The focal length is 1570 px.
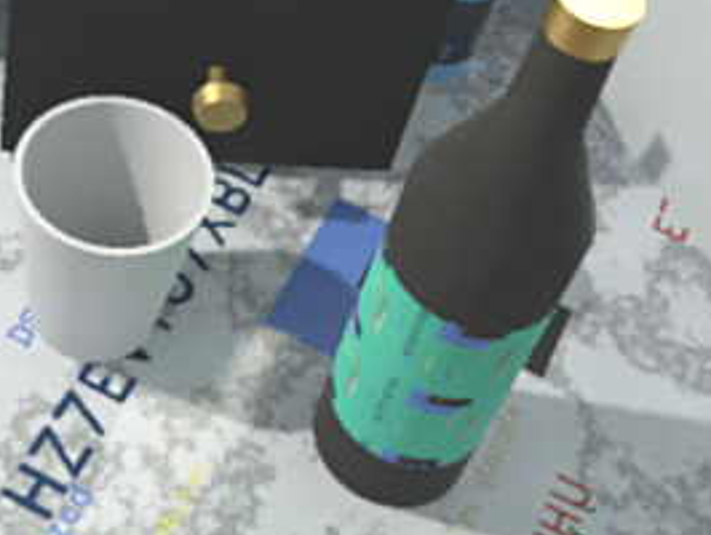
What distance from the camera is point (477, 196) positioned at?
23.15 inches

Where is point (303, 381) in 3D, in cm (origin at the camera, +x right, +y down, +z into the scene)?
(-2.6, 5.6, 77.6)

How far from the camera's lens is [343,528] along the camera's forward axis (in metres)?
0.74

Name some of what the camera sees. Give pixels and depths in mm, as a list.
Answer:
- bottle (474, 260): 598 mm

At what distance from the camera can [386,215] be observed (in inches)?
33.42

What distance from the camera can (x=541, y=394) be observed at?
2.638 feet

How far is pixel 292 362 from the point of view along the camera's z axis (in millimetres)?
781

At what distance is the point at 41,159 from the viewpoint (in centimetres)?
70.9

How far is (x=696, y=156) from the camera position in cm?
86.8

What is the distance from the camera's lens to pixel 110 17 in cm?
73.2
